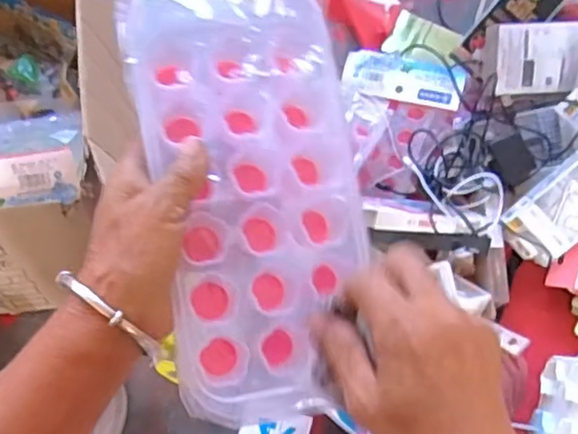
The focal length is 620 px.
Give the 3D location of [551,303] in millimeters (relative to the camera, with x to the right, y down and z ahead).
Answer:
(332, 116, 825)

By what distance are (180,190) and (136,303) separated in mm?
63

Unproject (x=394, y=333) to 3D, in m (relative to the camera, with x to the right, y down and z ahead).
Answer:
(0.046, 0.053, 0.278)

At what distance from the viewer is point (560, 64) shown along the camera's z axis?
2.807 feet

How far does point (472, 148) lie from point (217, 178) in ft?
1.845

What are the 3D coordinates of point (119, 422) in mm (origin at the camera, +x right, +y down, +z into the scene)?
(-209, 252, 712)

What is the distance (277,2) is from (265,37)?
2.2cm

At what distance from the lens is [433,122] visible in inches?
33.32

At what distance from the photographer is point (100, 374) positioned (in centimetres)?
29.1

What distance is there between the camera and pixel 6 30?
834mm

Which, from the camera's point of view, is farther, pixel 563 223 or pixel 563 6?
pixel 563 6

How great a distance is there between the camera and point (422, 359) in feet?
0.895

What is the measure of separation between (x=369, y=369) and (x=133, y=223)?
5.32 inches

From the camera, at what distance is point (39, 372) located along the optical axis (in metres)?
0.273

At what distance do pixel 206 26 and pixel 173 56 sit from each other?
0.082 ft

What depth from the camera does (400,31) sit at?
0.974 m

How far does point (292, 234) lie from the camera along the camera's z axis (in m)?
0.352

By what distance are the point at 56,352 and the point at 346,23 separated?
2.586 ft

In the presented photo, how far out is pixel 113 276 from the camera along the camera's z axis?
289 mm
